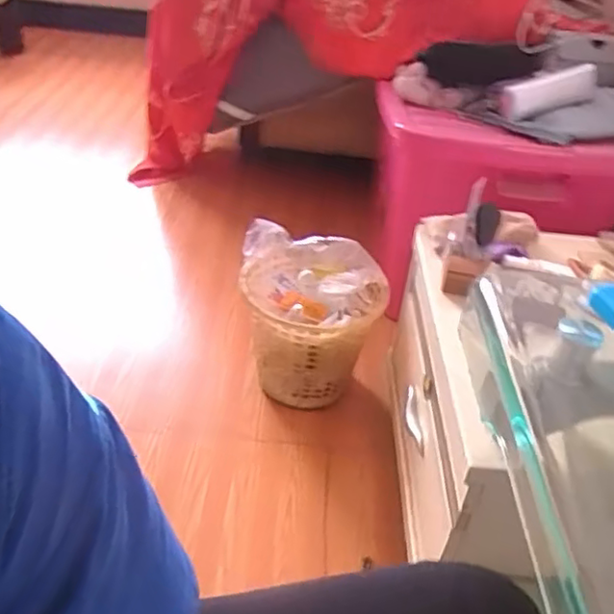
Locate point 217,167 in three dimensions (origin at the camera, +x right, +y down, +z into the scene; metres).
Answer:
(-0.272, -0.421, 1.923)

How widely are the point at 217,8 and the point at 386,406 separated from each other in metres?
1.065

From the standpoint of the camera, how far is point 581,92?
1.223m

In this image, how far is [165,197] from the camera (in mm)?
1820

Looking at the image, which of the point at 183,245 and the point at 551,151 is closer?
the point at 551,151

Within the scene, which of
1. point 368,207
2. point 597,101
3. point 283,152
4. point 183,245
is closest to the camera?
point 597,101

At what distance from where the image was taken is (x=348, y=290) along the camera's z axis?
1.117m

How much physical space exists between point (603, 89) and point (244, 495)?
1058 millimetres

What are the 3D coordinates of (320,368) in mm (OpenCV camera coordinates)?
(24, 106, 1102)

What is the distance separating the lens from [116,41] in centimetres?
265.2

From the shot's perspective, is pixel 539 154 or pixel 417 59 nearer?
pixel 539 154

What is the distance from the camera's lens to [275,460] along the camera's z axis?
1.091 meters

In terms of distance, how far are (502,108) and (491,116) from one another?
0.026 meters

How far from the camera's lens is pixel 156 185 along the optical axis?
182.9 centimetres

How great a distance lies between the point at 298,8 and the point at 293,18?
0.126ft

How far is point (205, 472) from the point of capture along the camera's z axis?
1089 mm

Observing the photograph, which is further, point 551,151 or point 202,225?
point 202,225

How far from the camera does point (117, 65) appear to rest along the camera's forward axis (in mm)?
2656

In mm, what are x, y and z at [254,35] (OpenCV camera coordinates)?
(-128, -663, 1550)

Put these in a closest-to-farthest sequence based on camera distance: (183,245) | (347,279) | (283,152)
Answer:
(347,279)
(183,245)
(283,152)

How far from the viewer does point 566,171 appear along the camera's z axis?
1140 mm

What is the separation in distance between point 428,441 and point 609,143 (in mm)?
703

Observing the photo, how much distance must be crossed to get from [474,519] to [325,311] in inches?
19.01
